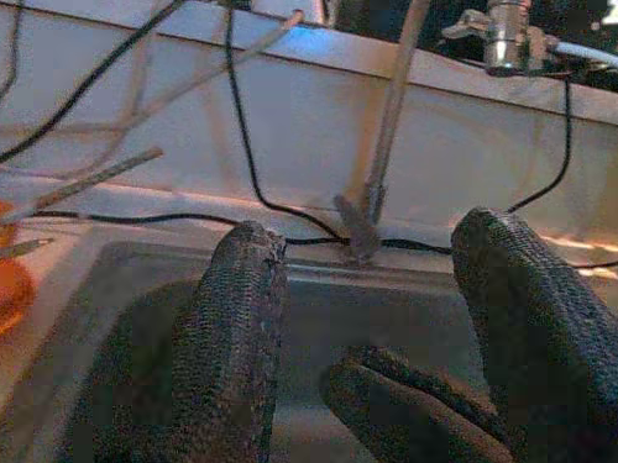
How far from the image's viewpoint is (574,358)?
6.2 cm

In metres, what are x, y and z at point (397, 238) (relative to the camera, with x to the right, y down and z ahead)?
(0.107, 0.009, 0.598)

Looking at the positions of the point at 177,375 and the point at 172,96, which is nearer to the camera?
the point at 177,375

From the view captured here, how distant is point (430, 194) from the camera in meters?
0.592

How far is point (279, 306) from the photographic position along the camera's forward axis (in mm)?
85

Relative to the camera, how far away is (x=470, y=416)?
12.2 centimetres

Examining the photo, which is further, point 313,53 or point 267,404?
point 313,53

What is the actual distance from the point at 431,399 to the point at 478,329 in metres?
0.043

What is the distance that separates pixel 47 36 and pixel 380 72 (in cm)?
31.3

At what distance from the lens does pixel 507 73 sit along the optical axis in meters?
0.324

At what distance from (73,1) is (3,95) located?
0.107 m

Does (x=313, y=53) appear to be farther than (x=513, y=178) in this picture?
No

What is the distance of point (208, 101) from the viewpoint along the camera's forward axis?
1.621ft

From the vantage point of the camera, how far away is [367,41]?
487 millimetres

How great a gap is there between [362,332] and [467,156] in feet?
0.796

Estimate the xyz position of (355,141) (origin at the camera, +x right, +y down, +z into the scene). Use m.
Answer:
(0.051, -0.099, 0.539)

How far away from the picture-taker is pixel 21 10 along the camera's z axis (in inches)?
17.20
